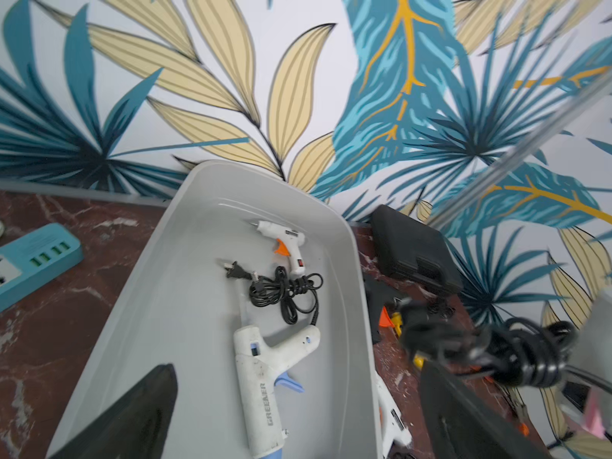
In which lateral direction, left or right, does the storage box near (x=178, y=318) sit relative to the gripper?
Answer: left
